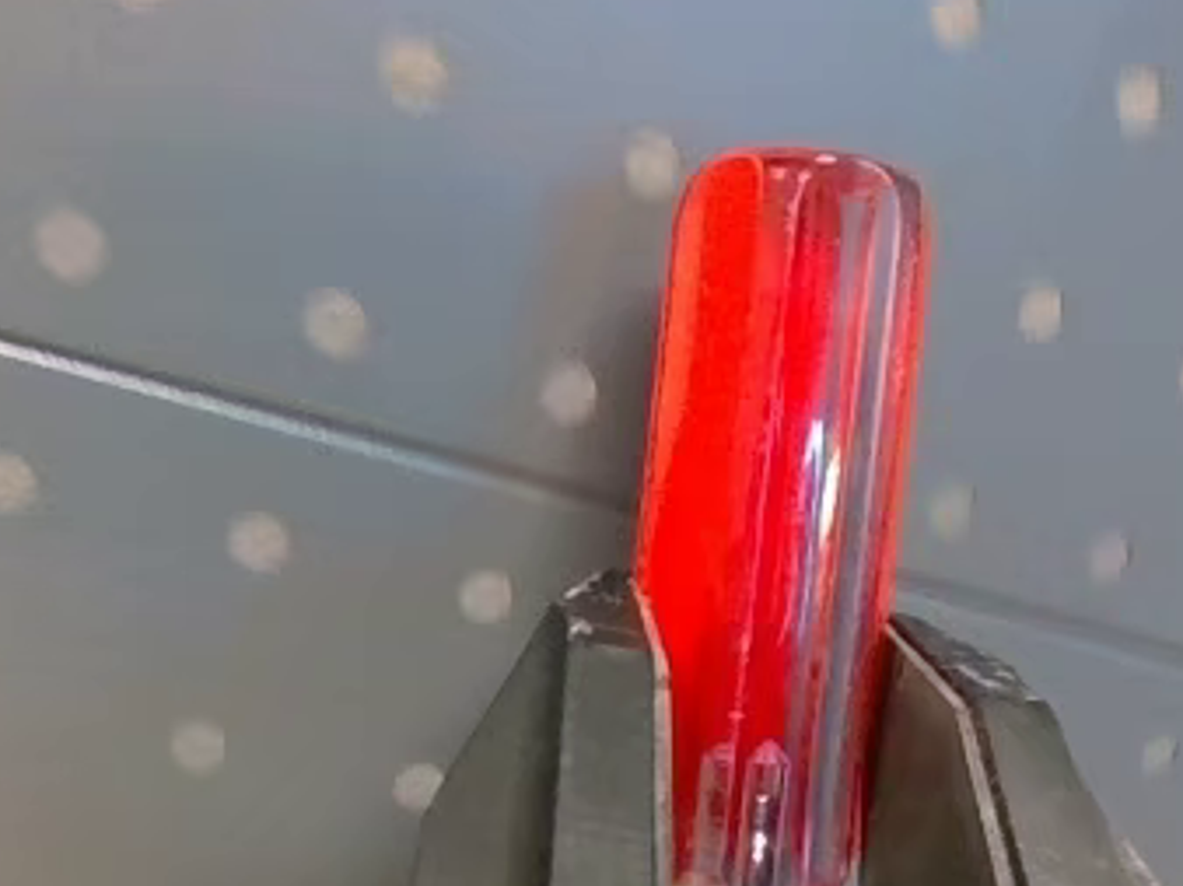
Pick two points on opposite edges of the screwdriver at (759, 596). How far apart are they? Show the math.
Physical size: about 2.1 cm
Edge pixels: (636, 582), (886, 612)
Size in the image = sqrt((886 - 636)^2 + (612 - 582)^2) = 252 px
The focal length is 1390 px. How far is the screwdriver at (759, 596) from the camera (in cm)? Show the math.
Distance = focal length * physical size / size in the image = 1390 * 2.1 / 252 = 11.6 cm
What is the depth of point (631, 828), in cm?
8.5
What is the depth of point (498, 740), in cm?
9.8
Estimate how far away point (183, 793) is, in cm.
14.2
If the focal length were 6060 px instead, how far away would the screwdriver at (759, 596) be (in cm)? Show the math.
Distance = focal length * physical size / size in the image = 6060 * 2.1 / 252 = 50.5 cm
